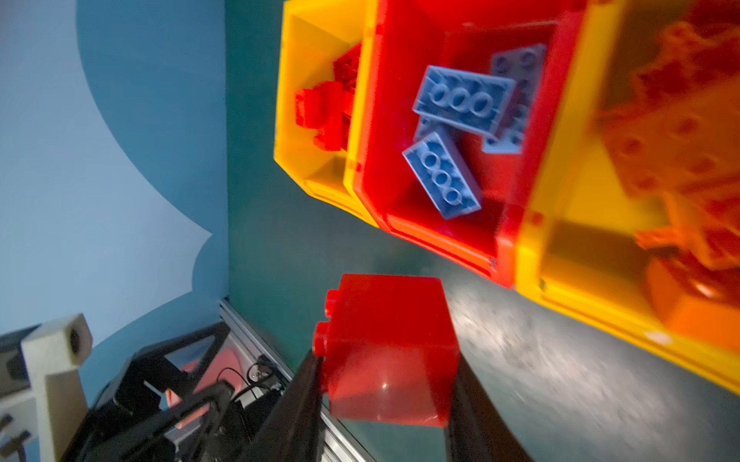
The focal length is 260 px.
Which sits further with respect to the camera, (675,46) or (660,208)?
(660,208)

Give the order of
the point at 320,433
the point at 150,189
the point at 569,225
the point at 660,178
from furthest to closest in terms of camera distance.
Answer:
1. the point at 150,189
2. the point at 569,225
3. the point at 660,178
4. the point at 320,433

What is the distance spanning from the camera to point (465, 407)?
0.065 m

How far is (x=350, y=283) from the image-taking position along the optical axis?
97 millimetres

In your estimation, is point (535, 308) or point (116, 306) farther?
point (116, 306)

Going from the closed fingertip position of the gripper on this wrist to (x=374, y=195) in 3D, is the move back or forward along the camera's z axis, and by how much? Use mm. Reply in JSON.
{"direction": "forward", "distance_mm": 121}

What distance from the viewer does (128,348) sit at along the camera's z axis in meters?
0.549

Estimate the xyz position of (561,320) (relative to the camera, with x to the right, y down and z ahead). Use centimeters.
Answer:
(13.8, 7.2, 18.8)

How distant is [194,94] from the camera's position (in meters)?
0.511

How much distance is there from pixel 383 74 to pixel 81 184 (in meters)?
0.562

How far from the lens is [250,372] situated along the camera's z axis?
1.657ft

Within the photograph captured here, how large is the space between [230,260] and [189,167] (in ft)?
0.662

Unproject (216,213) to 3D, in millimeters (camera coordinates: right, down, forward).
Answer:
(-353, -2, 591)

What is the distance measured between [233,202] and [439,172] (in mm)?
473

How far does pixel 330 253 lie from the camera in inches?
13.68

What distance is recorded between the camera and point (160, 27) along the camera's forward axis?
0.456m

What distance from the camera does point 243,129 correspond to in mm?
476

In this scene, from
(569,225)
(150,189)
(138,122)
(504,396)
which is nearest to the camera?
(569,225)

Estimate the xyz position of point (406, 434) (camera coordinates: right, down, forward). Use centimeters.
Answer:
(4.0, 23.1, 29.1)

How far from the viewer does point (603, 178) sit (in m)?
0.165

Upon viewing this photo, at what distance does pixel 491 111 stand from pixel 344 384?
0.533 feet

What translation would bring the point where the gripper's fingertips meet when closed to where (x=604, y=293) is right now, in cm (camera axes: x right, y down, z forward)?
(13.0, -1.0, 4.9)

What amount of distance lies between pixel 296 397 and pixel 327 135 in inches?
9.28

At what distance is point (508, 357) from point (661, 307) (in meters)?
0.115

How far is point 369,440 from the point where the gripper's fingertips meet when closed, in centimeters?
32.4

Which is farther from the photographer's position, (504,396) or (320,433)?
(504,396)

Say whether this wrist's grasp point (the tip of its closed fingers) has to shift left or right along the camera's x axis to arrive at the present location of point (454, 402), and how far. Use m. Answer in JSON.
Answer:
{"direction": "right", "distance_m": 0.024}
